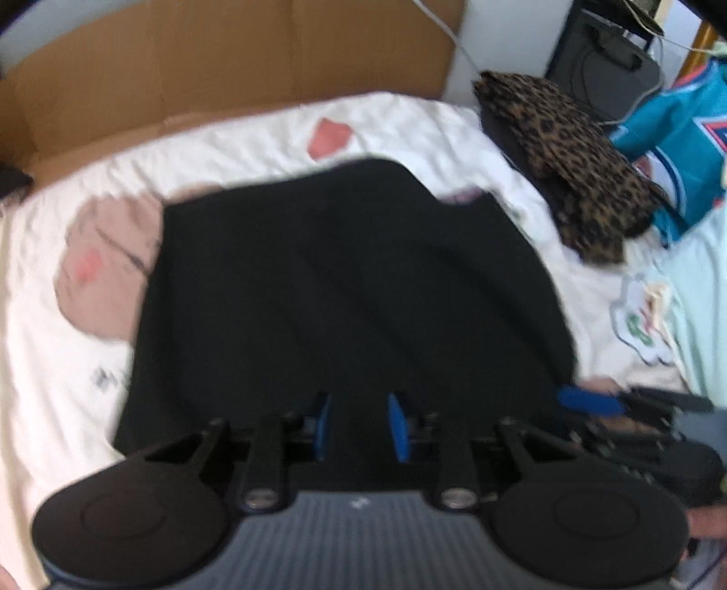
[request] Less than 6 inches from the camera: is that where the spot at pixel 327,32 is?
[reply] No
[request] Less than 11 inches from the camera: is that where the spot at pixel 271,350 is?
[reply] Yes
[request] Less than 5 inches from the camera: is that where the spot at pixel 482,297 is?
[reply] No
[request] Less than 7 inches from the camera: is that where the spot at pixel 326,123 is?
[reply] No
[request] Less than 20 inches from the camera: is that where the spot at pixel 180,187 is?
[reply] Yes
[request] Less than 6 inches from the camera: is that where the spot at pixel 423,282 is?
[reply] No
